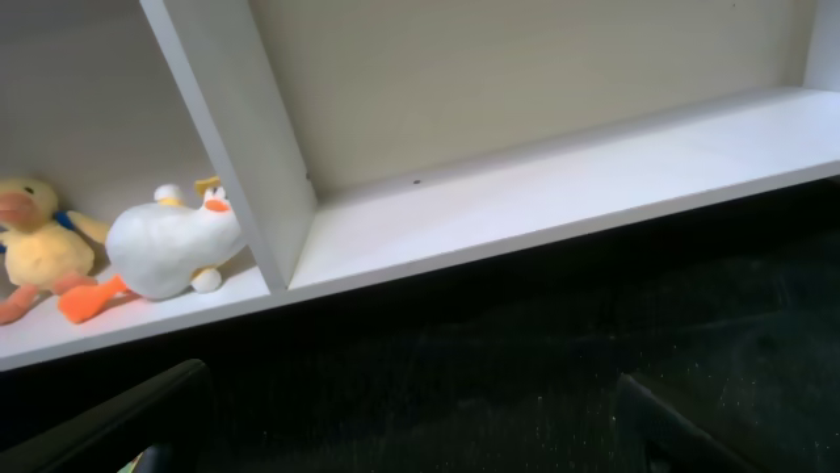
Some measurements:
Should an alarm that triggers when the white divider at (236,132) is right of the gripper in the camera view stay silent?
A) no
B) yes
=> B)
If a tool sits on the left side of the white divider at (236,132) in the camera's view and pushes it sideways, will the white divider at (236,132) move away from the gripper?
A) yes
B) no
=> B)
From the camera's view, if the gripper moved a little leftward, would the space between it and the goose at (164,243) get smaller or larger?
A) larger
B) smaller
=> B)
